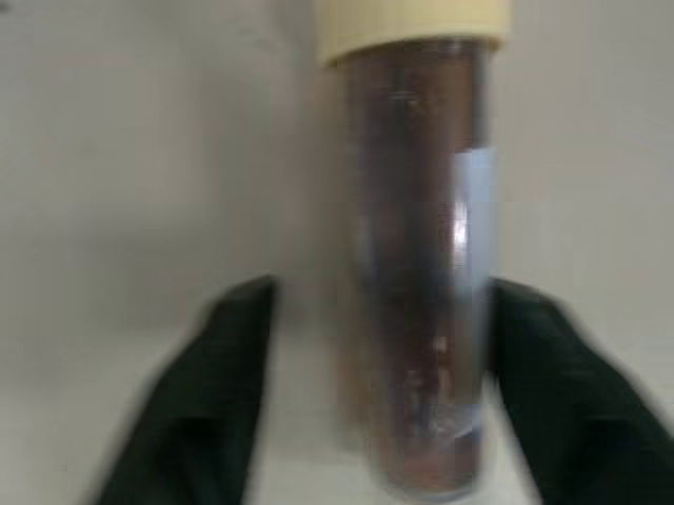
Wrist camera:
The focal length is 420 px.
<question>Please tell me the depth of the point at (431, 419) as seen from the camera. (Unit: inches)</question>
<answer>Approx. 3.2 inches</answer>
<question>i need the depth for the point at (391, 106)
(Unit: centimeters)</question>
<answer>Approx. 6.7 centimeters</answer>
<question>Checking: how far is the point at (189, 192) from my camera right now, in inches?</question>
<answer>Approx. 3.9 inches</answer>
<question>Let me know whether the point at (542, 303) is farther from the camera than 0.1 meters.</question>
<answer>No</answer>
